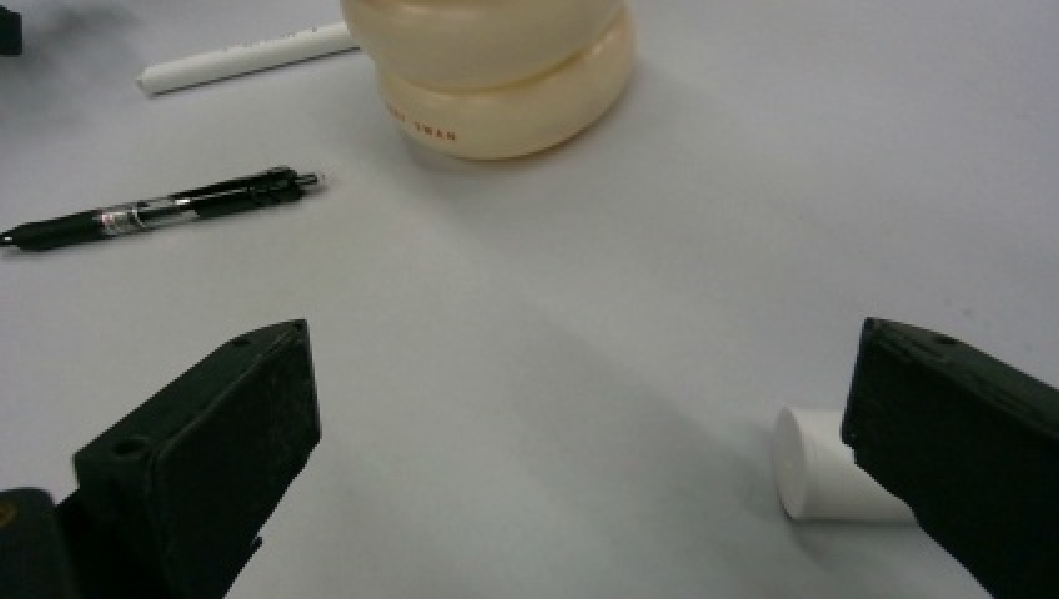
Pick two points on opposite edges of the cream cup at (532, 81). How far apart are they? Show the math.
Real span ~ 9.2 cm
Opposite edges: (378, 81), (628, 81)
Span in pixels = 628 - 378 = 250 px
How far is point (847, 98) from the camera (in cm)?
19.6
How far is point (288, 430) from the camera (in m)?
0.08
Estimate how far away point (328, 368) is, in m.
0.17
